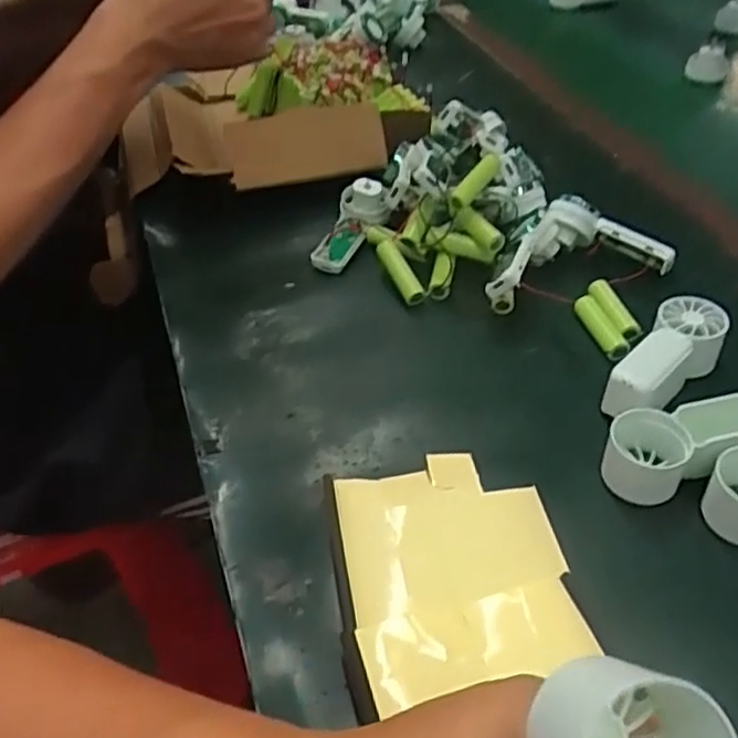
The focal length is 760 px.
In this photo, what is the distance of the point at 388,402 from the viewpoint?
0.457 meters

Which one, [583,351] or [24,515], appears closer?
[583,351]

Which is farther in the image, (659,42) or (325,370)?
(659,42)

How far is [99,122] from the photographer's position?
1.723ft

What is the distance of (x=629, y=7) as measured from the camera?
1.204 m

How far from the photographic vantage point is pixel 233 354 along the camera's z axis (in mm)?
479

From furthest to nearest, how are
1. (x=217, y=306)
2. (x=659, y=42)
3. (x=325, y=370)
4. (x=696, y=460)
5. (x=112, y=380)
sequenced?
1. (x=659, y=42)
2. (x=112, y=380)
3. (x=217, y=306)
4. (x=325, y=370)
5. (x=696, y=460)

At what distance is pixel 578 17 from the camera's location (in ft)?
3.356

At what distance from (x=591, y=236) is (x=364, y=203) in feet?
0.551

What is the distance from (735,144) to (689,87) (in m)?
0.082

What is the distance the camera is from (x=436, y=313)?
51.3 cm

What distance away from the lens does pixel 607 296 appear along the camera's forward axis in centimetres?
49.5

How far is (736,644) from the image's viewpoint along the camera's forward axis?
368 mm

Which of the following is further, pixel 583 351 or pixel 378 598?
pixel 583 351

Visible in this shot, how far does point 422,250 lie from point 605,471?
0.213 meters

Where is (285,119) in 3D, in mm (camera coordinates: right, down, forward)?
(-67, -199, 605)

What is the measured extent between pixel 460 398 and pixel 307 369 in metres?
0.096

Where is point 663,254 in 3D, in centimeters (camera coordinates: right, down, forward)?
(20.0, -7.8, 51.4)

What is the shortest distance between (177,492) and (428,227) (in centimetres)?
32.6

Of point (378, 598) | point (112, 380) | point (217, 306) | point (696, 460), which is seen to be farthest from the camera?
point (112, 380)

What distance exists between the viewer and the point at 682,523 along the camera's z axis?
0.385 meters

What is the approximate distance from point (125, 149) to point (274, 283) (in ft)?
0.817

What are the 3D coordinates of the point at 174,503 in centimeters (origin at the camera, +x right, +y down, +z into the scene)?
(-17.5, 12.1, 68.2)
